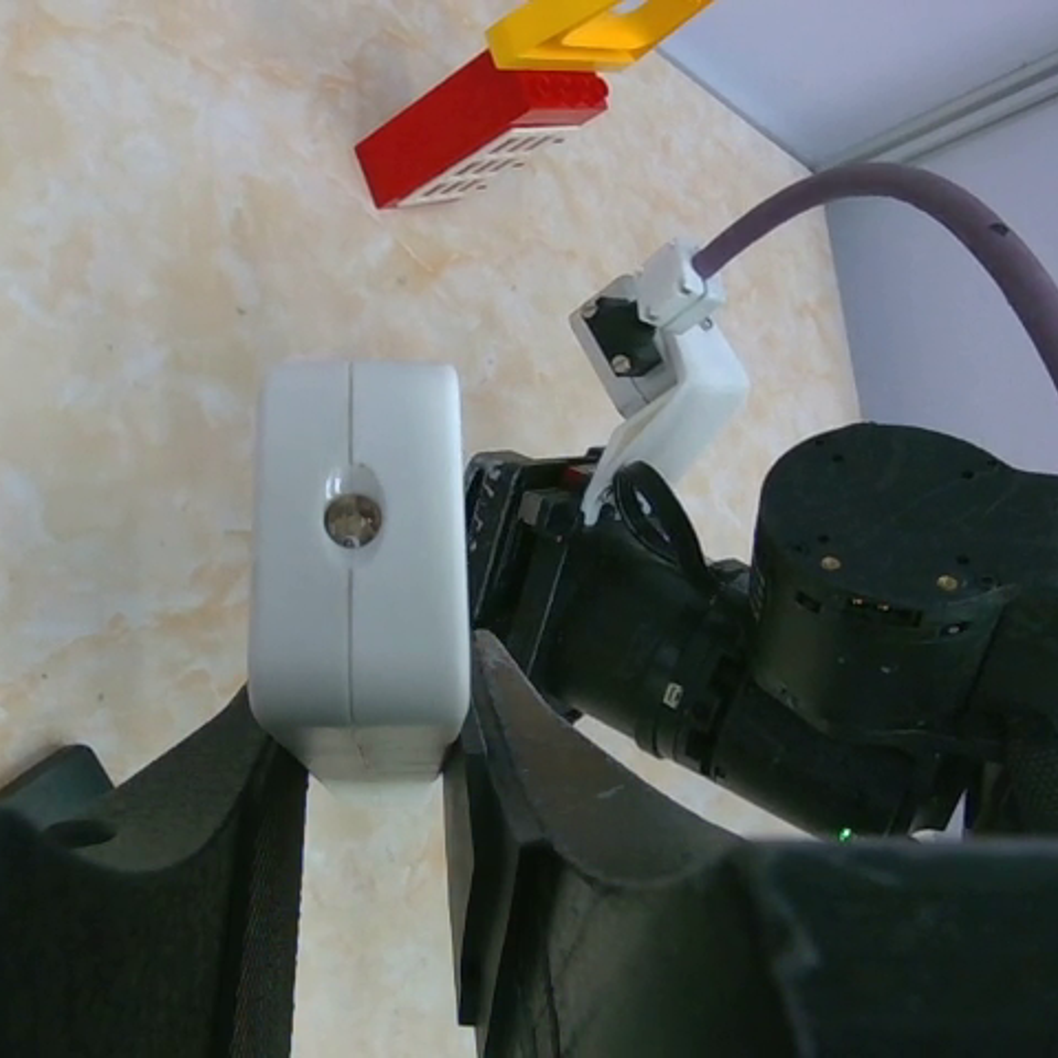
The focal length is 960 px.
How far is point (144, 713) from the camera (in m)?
0.33
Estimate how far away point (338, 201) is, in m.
0.44
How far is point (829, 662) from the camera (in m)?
0.21
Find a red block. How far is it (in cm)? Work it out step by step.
Position in the image: (494, 115)
Endpoints: (372, 194), (560, 71)
Size in the image = √((560 − 372)² + (194 − 71)²) = 225 px
Real size ≈ 10.1 cm
Depth = focal length × real size ÷ size in the image = 960 × 10.1 ÷ 225 = 43.1 cm
